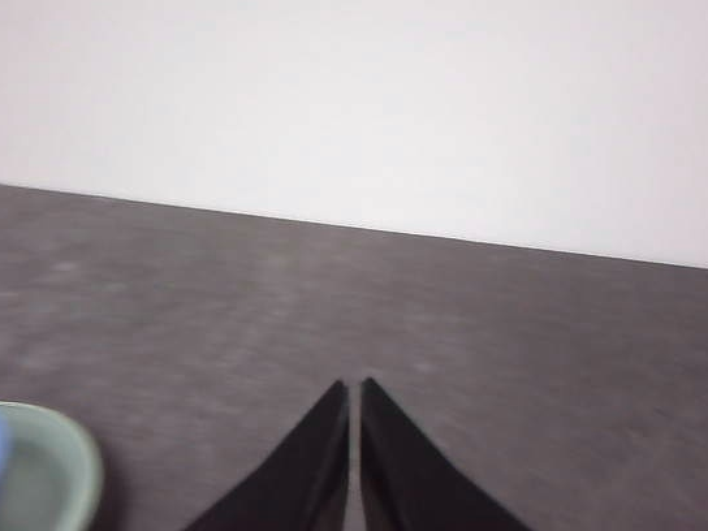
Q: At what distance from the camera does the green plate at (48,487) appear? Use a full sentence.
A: The distance from the camera to the green plate at (48,487) is 37 centimeters.
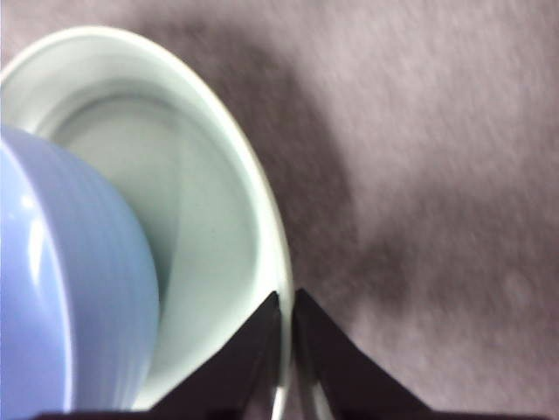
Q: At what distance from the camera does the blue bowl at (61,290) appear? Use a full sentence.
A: The distance from the camera to the blue bowl at (61,290) is 10 centimeters.
